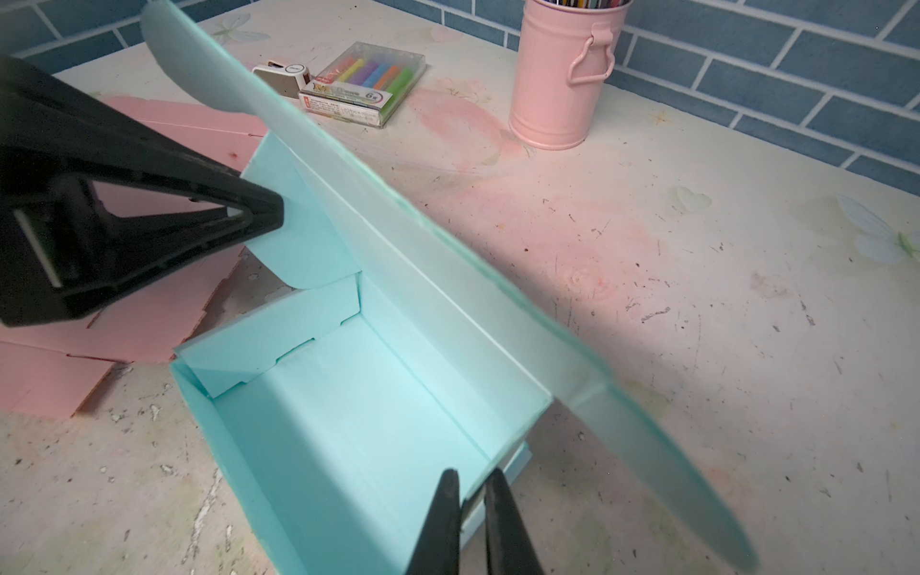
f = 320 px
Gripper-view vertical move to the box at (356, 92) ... up
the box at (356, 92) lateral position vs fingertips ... 12 cm left
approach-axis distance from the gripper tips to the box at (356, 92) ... 37 cm
